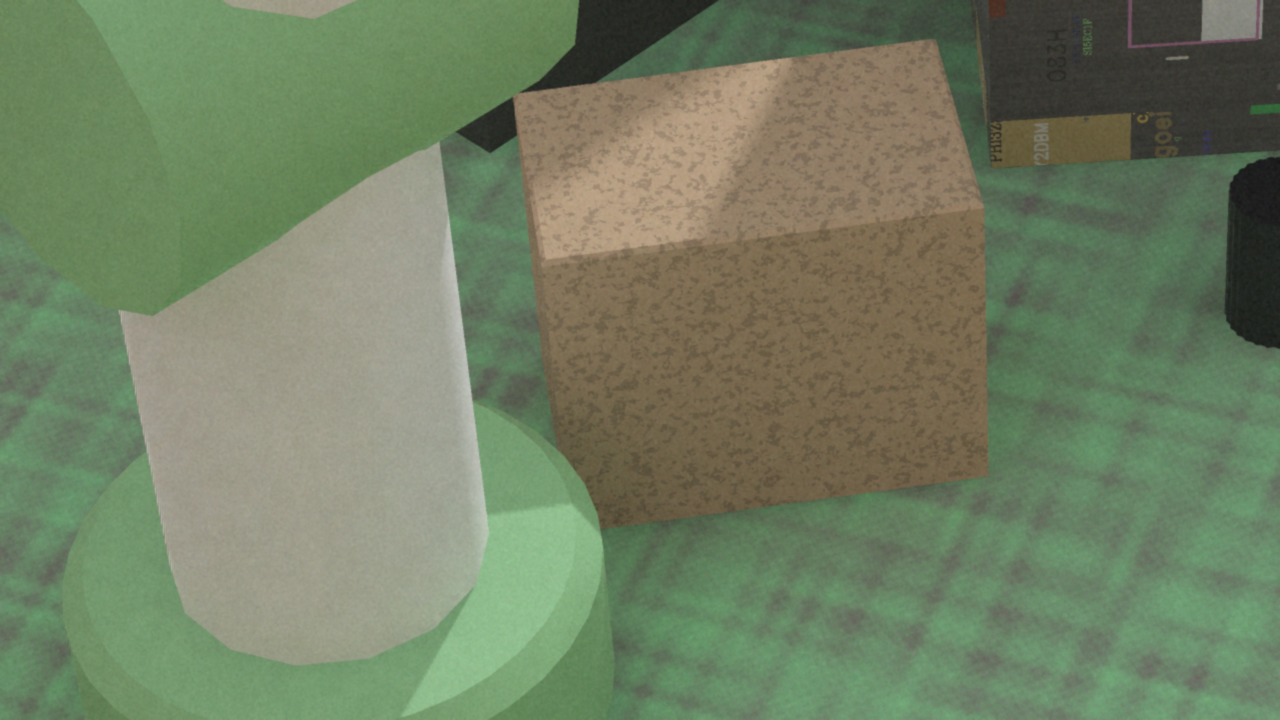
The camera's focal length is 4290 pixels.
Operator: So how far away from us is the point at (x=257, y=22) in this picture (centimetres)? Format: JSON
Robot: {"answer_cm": 57.5}
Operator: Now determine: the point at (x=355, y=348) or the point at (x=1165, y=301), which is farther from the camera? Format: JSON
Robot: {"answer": "point at (x=1165, y=301)"}
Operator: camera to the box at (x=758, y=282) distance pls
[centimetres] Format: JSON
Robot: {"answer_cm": 70.1}
